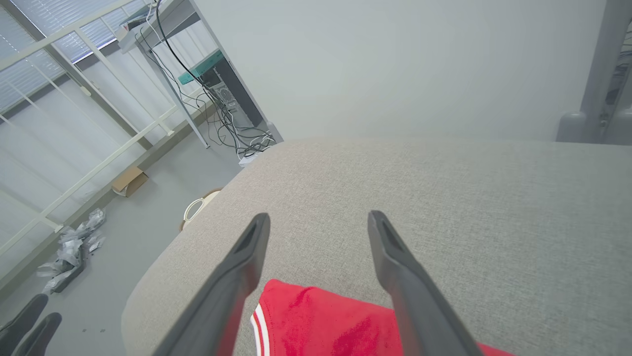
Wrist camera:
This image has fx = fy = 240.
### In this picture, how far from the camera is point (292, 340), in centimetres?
roughly 19.2 cm

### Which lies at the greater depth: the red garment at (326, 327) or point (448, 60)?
point (448, 60)

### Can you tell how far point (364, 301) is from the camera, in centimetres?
roughly 19.4 cm

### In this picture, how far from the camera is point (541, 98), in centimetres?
roughly 43.1 cm

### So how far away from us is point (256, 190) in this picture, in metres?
roughly 0.450 m

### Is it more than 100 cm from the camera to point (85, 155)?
yes

